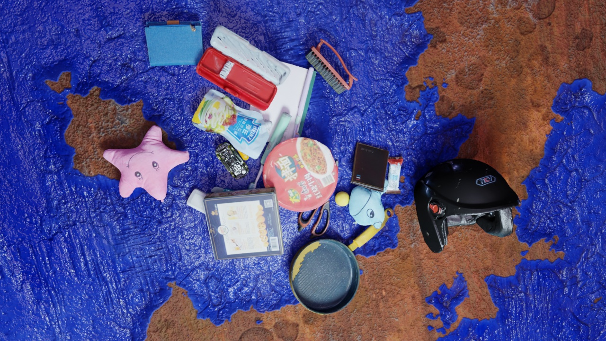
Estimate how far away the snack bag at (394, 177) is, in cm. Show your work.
Opposite edges: (395, 157), (393, 193)
Physical span parallel to the image plane ≈ 10.2 cm
Span in the image = √((395 - 393)² + (193 - 157)²) = 36 px
Focal length ≈ 430 px
Distance from the camera = focal length · physical span / span in the image = 430 · 10.2 / 36 = 121.8 cm
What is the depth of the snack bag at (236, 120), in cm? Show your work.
Opposite edges: (199, 104), (267, 141)
Physical span parallel to the image plane ≈ 19.6 cm
Span in the image = √((267 - 199)² + (141 - 104)²) = 77 px
Distance from the camera = focal length · physical span / span in the image = 430 · 19.6 / 77 = 109.5 cm
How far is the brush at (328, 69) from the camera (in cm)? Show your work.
Opposite edges: (311, 46), (350, 88)
Physical span parallel to the image plane ≈ 14.6 cm
Span in the image = √((350 - 311)² + (88 - 46)²) = 57 px
Distance from the camera = focal length · physical span / span in the image = 430 · 14.6 / 57 = 110.1 cm
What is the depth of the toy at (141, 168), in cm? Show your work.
Opposite edges: (118, 187), (188, 152)
Physical span parallel to the image plane ≈ 19.2 cm
Span in the image = √((188 - 118)² + (187 - 152)²) = 78 px
Distance from the camera = focal length · physical span / span in the image = 430 · 19.2 / 78 = 105.8 cm
